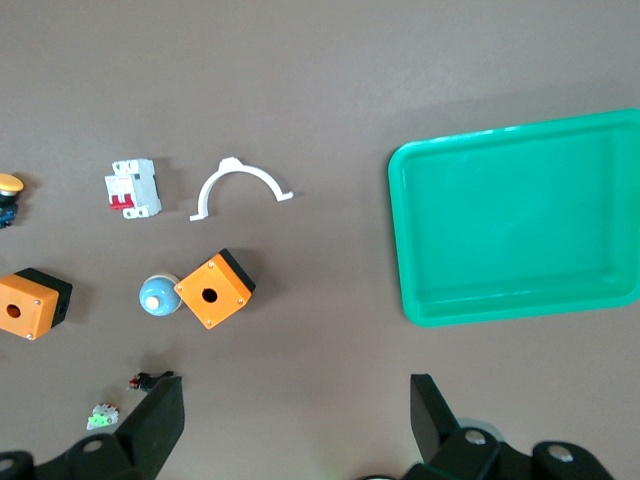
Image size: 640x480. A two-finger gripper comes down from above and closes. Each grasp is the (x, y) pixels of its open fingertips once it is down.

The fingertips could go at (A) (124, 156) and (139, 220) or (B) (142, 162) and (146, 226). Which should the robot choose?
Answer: A

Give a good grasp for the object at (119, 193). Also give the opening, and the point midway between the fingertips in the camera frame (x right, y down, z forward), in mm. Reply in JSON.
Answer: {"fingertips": [[120, 158], [145, 220]], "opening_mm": 90, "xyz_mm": [-263, -72, 535]}

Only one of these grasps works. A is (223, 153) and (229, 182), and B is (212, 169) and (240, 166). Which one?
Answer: A

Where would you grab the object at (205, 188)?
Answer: [[226, 151], [234, 179]]

